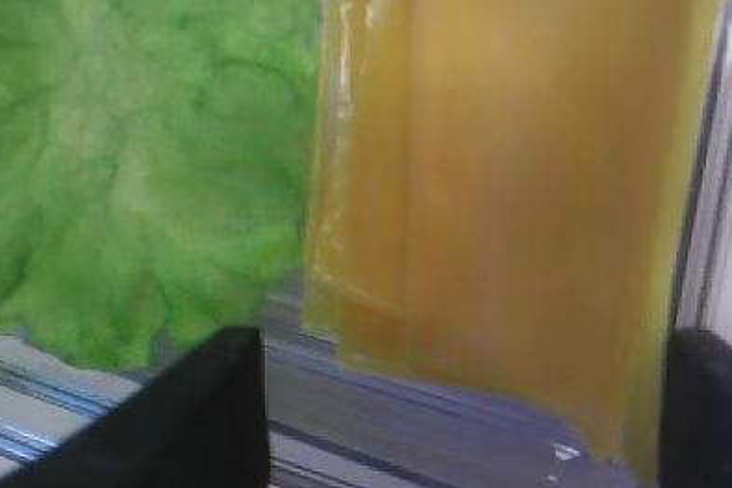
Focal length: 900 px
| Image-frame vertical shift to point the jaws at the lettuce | up |
